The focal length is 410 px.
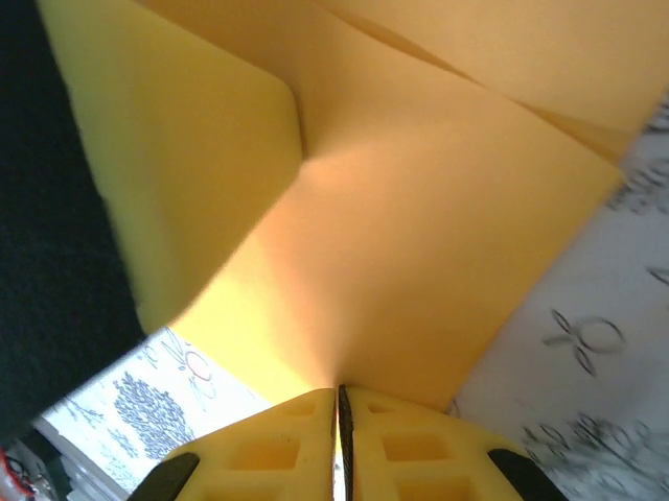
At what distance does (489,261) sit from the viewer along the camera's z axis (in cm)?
6.2

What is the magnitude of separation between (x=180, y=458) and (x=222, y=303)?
0.046m

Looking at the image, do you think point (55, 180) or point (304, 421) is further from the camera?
point (304, 421)

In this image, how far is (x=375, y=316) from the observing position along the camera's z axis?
0.258 feet

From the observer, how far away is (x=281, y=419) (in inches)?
2.89

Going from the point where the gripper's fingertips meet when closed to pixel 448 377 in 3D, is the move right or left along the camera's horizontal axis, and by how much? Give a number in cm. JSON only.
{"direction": "right", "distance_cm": 1.9}

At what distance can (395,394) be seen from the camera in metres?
0.085

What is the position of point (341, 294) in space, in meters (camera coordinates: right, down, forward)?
(0.001, 0.009, 0.081)

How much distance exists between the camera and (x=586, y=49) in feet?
0.151

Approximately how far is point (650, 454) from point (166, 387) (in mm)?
135

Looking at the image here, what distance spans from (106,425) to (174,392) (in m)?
0.087

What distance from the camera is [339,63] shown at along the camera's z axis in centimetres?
6.2

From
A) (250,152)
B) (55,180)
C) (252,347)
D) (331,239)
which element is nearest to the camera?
(55,180)

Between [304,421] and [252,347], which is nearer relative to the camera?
[304,421]

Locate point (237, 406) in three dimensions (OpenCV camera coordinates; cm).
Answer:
(-3.0, 4.7, 12.1)

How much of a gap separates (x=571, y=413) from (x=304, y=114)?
0.217 ft

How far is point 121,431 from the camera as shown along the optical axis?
18.7cm

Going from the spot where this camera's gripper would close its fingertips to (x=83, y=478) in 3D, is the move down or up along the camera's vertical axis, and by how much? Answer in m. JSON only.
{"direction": "down", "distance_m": 0.118}

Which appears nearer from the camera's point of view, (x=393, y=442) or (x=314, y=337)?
(x=393, y=442)

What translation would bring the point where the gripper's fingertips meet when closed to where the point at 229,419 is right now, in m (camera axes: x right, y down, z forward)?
(-0.035, 0.017, 0.034)

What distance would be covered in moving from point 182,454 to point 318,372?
0.125 feet

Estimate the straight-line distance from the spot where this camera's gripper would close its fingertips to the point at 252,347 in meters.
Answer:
0.028

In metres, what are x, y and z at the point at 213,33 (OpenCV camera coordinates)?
(-0.022, -0.038, 0.072)

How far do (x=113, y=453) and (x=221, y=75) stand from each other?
0.749 feet

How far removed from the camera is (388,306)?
0.076 meters

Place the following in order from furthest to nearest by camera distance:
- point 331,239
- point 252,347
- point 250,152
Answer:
1. point 252,347
2. point 331,239
3. point 250,152

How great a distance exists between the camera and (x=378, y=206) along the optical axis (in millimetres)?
69
